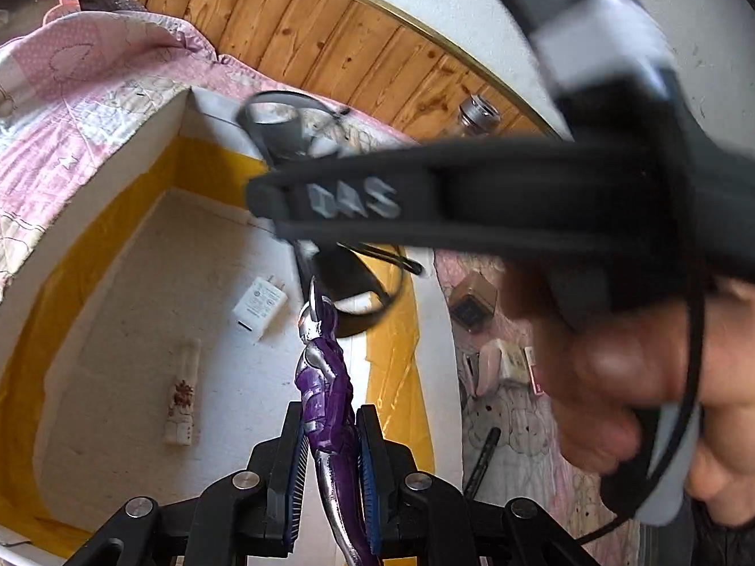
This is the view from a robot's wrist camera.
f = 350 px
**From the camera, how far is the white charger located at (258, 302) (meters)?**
The depth is 0.273m.

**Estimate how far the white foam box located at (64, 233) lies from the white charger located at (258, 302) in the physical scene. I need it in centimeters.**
Straight line: 16.2cm.

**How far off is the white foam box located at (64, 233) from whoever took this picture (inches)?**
Its depth is about 5.1in.

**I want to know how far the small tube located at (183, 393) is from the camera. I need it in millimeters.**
The camera is 226mm from the small tube located at (183, 393).

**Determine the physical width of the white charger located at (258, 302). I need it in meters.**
About 0.032m, judging by the image.

